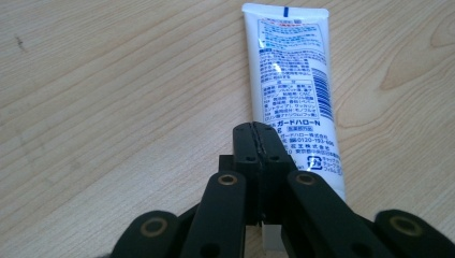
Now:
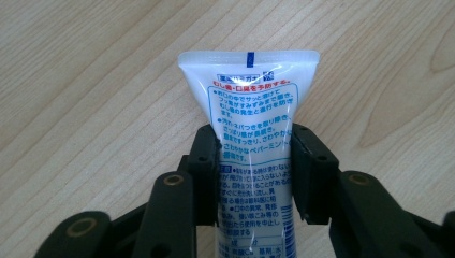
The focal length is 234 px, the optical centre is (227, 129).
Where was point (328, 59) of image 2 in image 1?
[354, 30]
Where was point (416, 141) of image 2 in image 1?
[427, 90]
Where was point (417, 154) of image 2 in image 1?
[429, 100]
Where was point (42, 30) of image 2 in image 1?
out of view
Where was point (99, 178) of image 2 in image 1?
[172, 85]
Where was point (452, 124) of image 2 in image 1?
[453, 82]
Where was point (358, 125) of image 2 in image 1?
[379, 74]
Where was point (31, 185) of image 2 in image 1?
[116, 83]
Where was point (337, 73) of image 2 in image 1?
[361, 39]
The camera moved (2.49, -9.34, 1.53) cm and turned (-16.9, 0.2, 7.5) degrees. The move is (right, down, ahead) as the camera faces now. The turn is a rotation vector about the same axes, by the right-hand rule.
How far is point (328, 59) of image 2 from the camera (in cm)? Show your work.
Same point in image 1: (354, 30)
Lens distortion: small
Corrected for the turn = (354, 30) rotated by (16.9, -0.2, -7.5) degrees = (358, -87)
Shift in y = -87 - 59 = -146 px
Pixels from centre = -87 - 129 = -216 px
Depth = (focal length * move down - pixels from centre * move ahead) / shift = (234 * (-9.34) - (-216) * 1.53) / (-146) = (-2185.56 - (-330.48)) / (-146) = -1855.08 / (-146) = 12.7 cm
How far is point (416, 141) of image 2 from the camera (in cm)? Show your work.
Same point in image 1: (427, 90)
Lens distortion: small
Corrected for the turn = (427, 90) rotated by (16.9, -0.2, -7.5) degrees = (437, -17)
Shift in y = -17 - 141 = -158 px
Pixels from centre = -17 - 129 = -146 px
Depth = (focal length * move down - pixels from centre * move ahead) / shift = (234 * (-9.34) - (-146) * 1.53) / (-158) = (-2185.56 - (-223.38)) / (-158) = -1962.18 / (-158) = 12.4 cm
